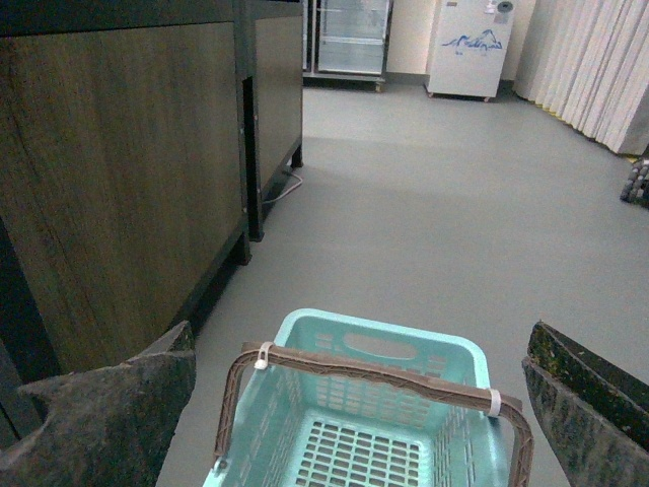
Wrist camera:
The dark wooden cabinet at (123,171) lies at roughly 51.0 centimetres from the camera.
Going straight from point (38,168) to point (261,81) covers 74.9 centimetres.
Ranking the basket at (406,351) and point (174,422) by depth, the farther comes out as the basket at (406,351).
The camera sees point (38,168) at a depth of 37.1 centimetres.
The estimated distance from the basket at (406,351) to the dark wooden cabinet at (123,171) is 47.0 centimetres.
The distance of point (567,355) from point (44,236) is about 43.6 centimetres.
